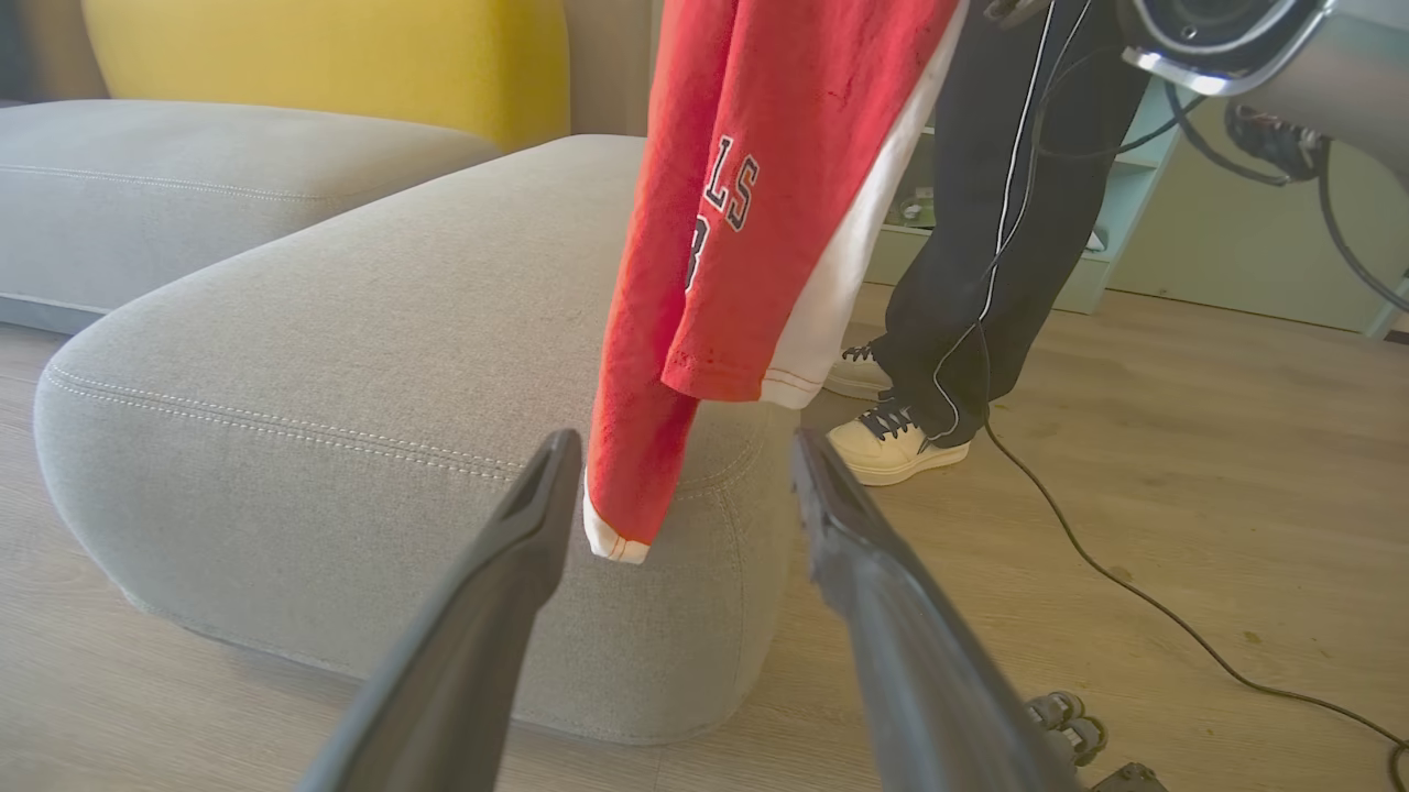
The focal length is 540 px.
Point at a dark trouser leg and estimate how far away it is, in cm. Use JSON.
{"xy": [951, 295], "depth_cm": 81.0}
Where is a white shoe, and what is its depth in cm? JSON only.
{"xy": [883, 447], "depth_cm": 90.7}
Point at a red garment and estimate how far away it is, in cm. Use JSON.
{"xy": [795, 89], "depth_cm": 20.1}
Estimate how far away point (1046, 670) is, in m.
0.624
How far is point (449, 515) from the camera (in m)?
0.322
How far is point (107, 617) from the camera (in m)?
0.542
